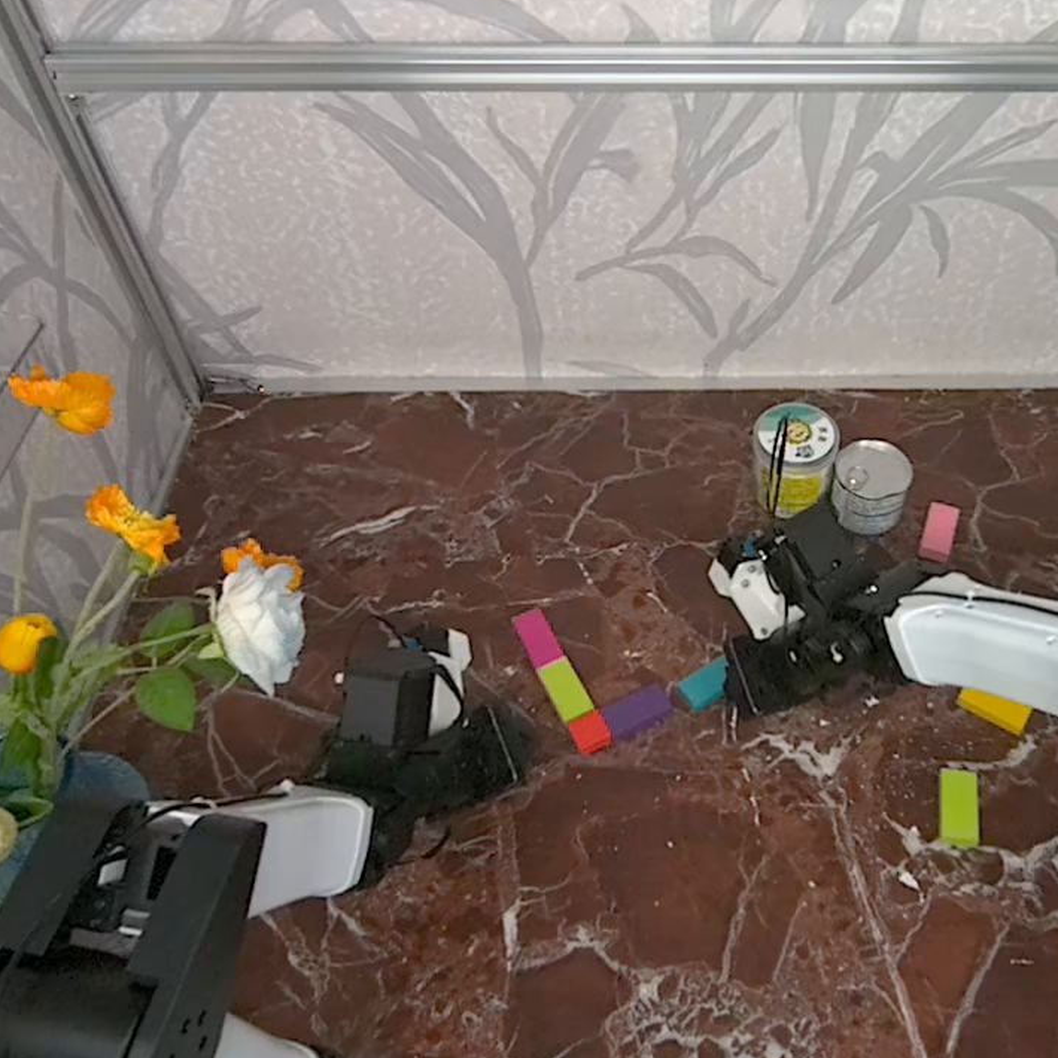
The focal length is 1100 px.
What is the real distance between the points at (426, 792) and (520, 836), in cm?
14.4
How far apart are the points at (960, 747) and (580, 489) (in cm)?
45.2
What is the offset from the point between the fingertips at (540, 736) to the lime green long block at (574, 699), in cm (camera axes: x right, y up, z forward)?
2.7, 2.6, 3.0
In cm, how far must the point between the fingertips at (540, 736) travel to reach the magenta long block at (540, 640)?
9.8
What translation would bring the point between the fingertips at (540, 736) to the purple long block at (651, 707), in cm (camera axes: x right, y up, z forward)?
9.6, 1.9, 3.2
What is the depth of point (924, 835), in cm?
90.7
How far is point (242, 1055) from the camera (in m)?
0.569
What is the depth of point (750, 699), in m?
0.865
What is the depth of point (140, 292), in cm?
112.3
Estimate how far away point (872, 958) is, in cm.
84.2
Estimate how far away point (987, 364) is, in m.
1.264
